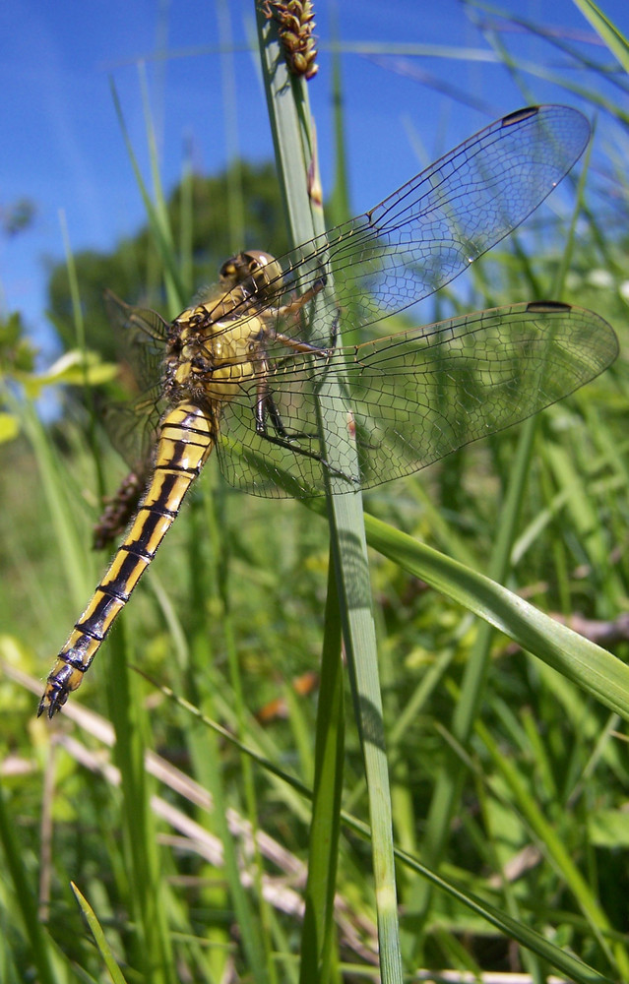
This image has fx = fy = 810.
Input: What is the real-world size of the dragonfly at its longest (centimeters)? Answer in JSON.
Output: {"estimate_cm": 7.0}
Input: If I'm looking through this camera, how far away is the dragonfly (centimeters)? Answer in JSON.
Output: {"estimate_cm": 7.4}
